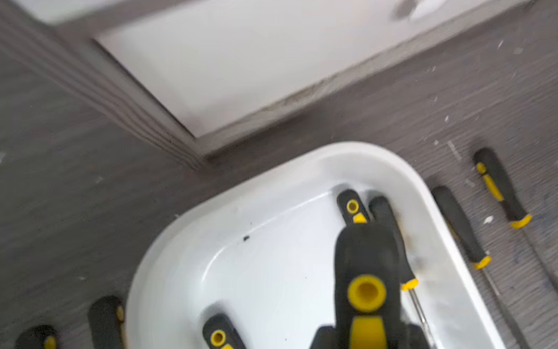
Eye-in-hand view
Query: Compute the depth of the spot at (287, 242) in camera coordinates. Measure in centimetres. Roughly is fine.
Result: 24 centimetres.
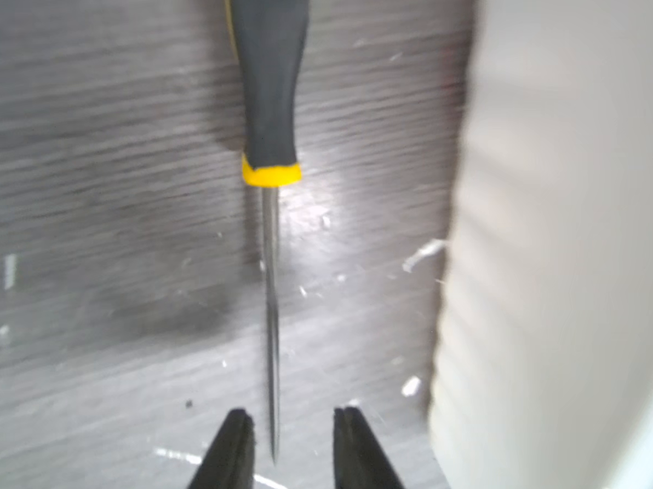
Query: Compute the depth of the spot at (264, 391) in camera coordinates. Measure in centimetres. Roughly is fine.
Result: 12 centimetres.
